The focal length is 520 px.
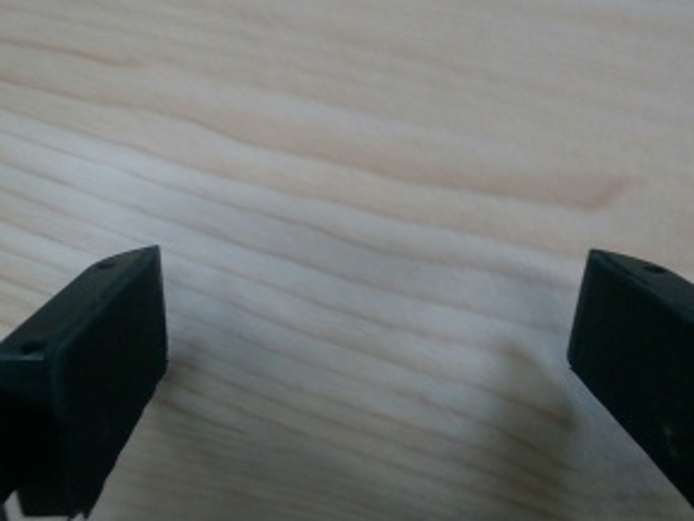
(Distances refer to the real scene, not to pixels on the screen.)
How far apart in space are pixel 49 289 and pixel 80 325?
0.175ft

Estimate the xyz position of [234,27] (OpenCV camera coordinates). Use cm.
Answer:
(-3.4, -6.9, 15.3)

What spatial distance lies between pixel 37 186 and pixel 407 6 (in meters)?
0.120

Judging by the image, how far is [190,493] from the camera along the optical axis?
0.092 metres

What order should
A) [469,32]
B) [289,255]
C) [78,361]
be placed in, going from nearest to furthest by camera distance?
[78,361], [289,255], [469,32]

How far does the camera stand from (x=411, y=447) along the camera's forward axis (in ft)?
0.326

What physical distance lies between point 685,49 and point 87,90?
0.578 feet

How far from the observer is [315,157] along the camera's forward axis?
0.430 ft

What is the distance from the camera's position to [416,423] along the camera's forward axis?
0.101 m

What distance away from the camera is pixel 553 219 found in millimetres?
128

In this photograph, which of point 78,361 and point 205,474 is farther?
point 205,474

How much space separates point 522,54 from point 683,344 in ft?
0.367

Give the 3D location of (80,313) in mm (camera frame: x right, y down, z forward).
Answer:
(-35, 7, 66)

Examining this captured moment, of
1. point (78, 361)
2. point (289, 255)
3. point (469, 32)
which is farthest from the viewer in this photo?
point (469, 32)

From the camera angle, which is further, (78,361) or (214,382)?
(214,382)

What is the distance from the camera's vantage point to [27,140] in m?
0.126

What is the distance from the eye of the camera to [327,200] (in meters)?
0.125

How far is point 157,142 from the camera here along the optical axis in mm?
129

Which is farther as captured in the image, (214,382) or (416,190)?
(416,190)

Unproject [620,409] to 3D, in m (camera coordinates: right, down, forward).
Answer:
(0.042, 0.023, 0.083)

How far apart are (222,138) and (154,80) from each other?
29 millimetres

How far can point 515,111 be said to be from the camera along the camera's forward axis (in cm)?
14.5

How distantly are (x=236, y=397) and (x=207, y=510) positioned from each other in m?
0.020
